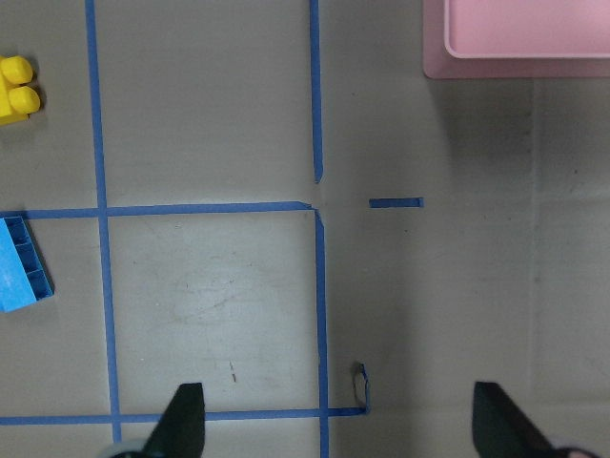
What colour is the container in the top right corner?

The container is pink.

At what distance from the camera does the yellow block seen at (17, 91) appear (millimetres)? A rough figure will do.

455

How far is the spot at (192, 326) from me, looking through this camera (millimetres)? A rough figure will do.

501

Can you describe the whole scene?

A grey surface is divided by strips of blue tape into a rough grid on the left and middle. A yellow object and a blue object sit at the left edge, and part of a pink container is visible at the top right. Two dark, blurry gripper fingers reach in from the bottom.

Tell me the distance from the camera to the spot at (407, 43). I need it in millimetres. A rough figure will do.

476

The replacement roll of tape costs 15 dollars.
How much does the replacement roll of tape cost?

It costs 15 dollars.

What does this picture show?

It shows a grey surface marked with blue tape lines, with a few colourful objects near the edges and dark gripper tips at the bottom.

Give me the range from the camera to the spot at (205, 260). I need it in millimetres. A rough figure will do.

495

